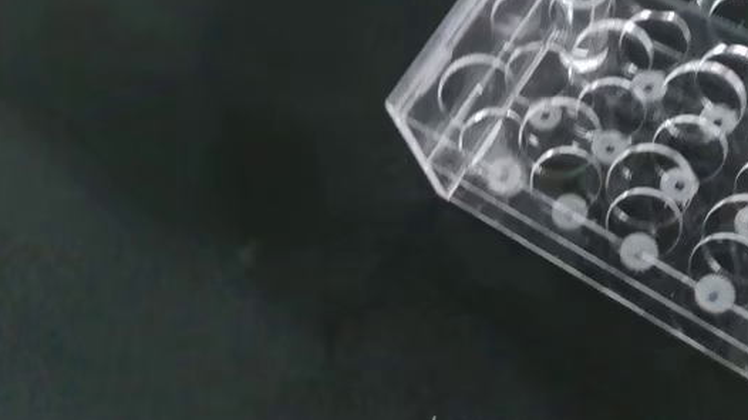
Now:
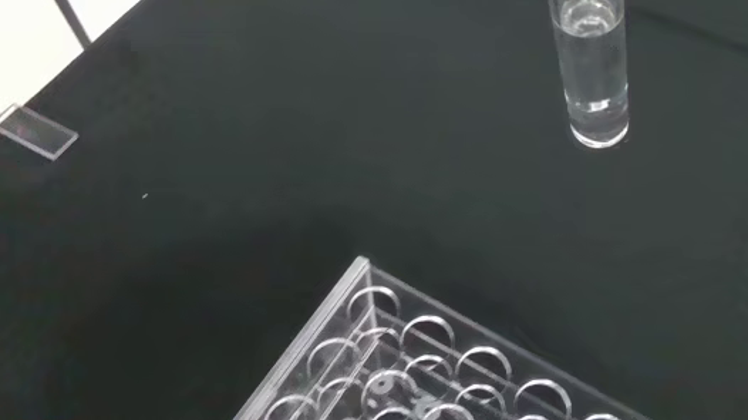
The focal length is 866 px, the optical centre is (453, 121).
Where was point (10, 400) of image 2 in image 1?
[148, 77]
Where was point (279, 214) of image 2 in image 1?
out of view
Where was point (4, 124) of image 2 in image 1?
out of view
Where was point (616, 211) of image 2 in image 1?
out of view
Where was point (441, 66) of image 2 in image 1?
out of view
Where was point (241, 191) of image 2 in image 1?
out of view
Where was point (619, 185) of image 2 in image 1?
out of view
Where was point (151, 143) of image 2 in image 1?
out of view
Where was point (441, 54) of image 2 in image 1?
out of view
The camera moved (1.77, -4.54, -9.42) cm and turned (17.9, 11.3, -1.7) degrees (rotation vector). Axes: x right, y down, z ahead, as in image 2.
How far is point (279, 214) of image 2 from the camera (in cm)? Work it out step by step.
Match in image 1: out of view, so can't triangulate
Depth by eye: about 43.1 cm
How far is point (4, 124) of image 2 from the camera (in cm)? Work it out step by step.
Match in image 1: out of view, so can't triangulate
Depth by eye: about 46.4 cm
